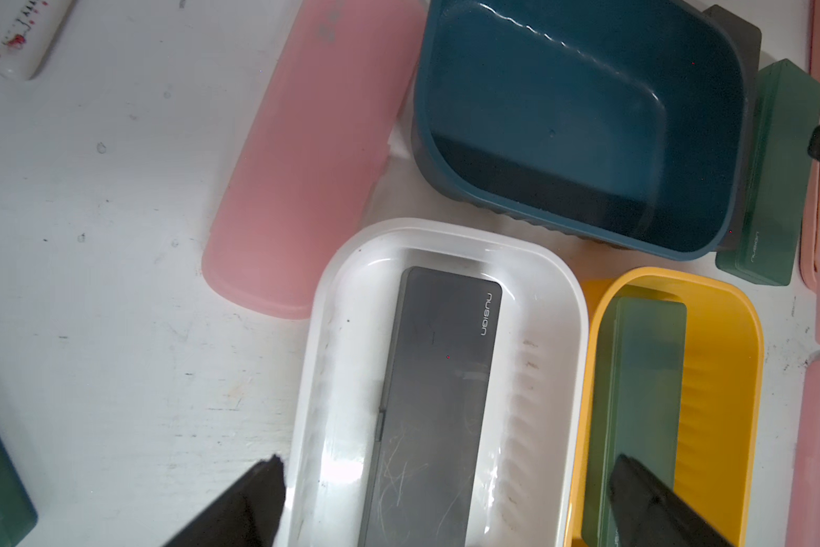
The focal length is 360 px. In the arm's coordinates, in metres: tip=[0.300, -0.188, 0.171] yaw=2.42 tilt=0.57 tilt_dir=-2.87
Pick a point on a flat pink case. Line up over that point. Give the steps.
Flat pink case: pixel (310, 156)
Going straight down, the gripper lands at: (372, 353)
Gap right in the image ≈ -0.038 m
Gap up in the image ≈ 0.119 m
Image right, in the arm's axes = (cos(yaw), sin(yaw)) = (cos(2.42), sin(2.42)) = (-0.751, 0.661)
Image up, in the arm's axes = (-sin(yaw), cos(yaw)) = (-0.661, -0.751)
Move = gap right × image right + gap up × image up = -0.038 × (-0.751, 0.661) + 0.119 × (-0.661, -0.751) = (-0.050, -0.114) m
Goal = tip + move = (0.300, -0.188) + (-0.050, -0.114) = (0.250, -0.302) m
Length of the move = √((-0.050)² + (-0.114)²) = 0.124 m
Lined up before moving (within 0.02 m)? 0.124 ≥ 0.02, so no
